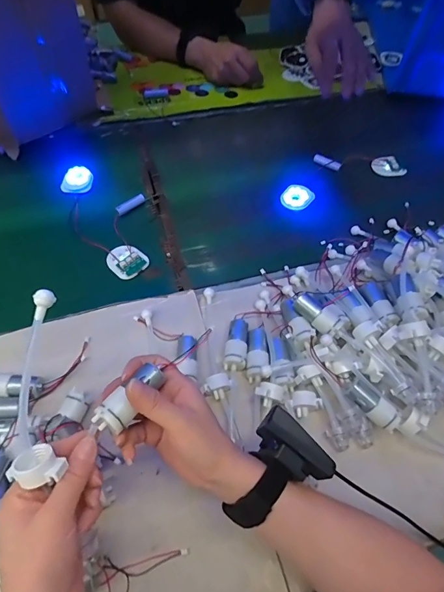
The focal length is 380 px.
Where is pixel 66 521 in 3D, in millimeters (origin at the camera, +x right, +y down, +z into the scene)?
(-104, 151, 257)

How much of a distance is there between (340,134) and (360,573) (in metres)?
0.62

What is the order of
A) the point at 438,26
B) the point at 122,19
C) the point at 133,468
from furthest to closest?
the point at 122,19
the point at 438,26
the point at 133,468

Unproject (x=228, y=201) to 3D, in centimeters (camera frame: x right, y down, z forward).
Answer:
(1.0, -16.0, 64.5)

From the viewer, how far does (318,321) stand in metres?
0.43

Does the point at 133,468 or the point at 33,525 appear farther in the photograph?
the point at 133,468

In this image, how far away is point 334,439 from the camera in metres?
0.42

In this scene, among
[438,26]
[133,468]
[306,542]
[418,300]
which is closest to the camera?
[306,542]

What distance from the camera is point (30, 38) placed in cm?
57.9

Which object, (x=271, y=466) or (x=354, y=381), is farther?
(x=354, y=381)

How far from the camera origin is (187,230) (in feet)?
1.97

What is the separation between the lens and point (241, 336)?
1.530 ft

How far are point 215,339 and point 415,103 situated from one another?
726mm

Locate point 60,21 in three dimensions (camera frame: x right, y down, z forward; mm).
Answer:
(-246, -419, 582)

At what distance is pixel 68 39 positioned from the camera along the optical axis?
0.60 meters

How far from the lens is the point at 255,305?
50.2 cm

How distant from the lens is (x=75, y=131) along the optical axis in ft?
2.32

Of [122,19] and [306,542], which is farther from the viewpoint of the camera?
[122,19]

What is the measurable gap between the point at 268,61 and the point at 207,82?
15.7cm

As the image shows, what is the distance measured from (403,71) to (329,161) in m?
0.32

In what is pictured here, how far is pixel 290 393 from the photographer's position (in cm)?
43.4

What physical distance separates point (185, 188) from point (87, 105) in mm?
245

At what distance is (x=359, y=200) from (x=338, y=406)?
14.95 inches
